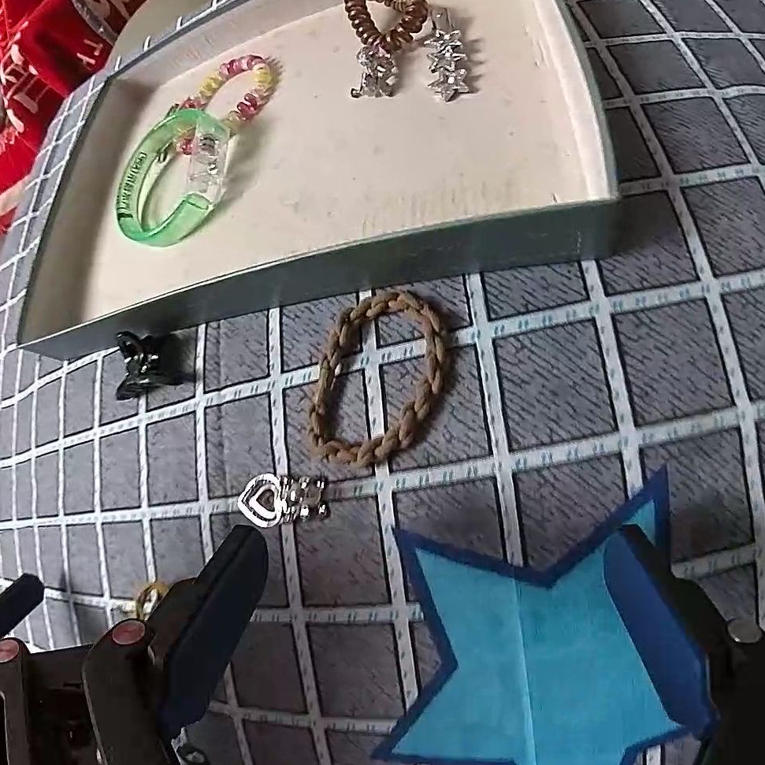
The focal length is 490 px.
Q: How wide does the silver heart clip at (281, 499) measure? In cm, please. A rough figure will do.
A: It measures about 2cm.
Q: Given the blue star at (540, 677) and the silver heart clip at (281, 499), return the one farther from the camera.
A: That's the silver heart clip.
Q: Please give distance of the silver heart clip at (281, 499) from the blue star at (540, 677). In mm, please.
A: Somewhere around 107mm.
